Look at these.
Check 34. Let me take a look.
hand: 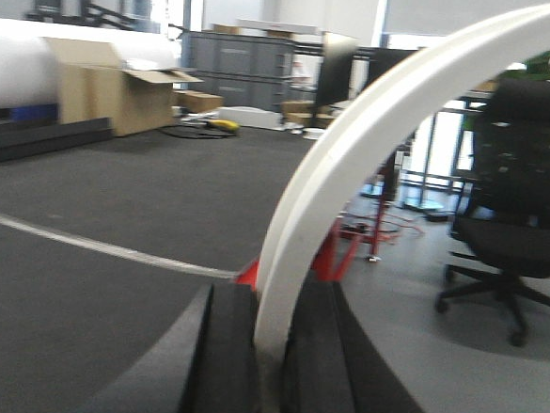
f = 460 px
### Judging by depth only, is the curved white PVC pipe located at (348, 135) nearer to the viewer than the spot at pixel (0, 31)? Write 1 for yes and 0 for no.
1

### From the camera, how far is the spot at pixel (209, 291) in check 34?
0.4 feet

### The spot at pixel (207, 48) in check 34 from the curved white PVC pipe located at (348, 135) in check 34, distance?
8.1 feet

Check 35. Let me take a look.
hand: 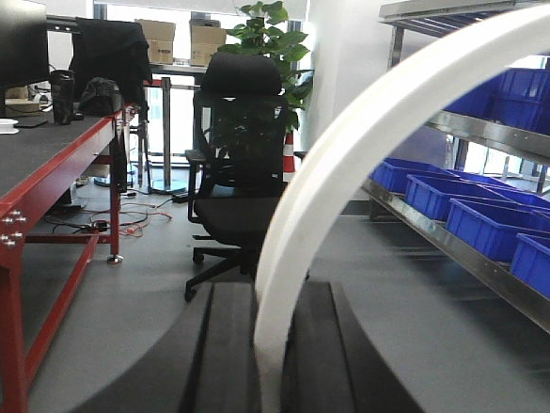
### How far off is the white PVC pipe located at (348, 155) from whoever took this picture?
0.3 feet

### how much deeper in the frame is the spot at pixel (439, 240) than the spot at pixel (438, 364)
1.3 feet

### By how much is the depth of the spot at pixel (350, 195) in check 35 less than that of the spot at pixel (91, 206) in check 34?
3.1 feet

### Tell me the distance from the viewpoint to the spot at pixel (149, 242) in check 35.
8.8 feet

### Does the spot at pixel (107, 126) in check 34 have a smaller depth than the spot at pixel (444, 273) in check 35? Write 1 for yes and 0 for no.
1

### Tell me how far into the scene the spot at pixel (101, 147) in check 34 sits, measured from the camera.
5.1 feet

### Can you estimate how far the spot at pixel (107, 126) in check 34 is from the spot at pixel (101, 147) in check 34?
0.4 feet

